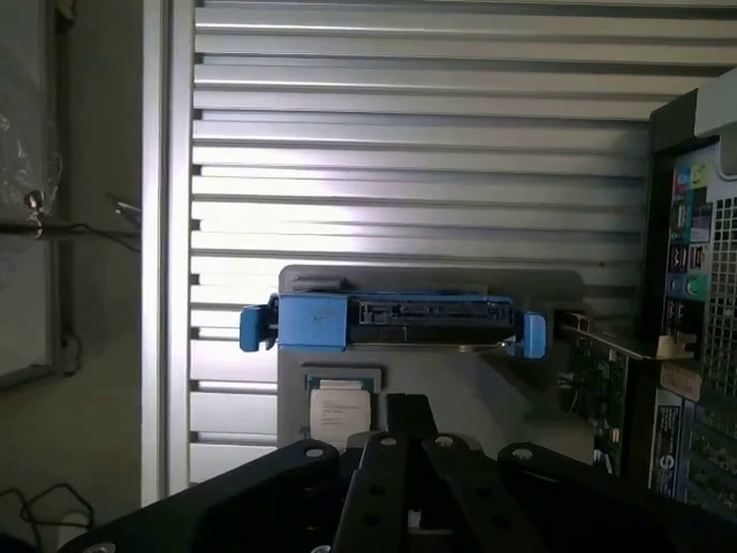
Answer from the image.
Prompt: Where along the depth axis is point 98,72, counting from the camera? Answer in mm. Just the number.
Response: 1100

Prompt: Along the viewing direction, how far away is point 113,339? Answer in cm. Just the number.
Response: 116.8

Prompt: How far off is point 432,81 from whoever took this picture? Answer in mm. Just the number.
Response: 323

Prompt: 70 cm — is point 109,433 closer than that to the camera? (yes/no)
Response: no

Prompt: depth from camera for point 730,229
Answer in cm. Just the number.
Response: 25.3

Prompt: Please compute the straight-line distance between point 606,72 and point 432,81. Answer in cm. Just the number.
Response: 12.3

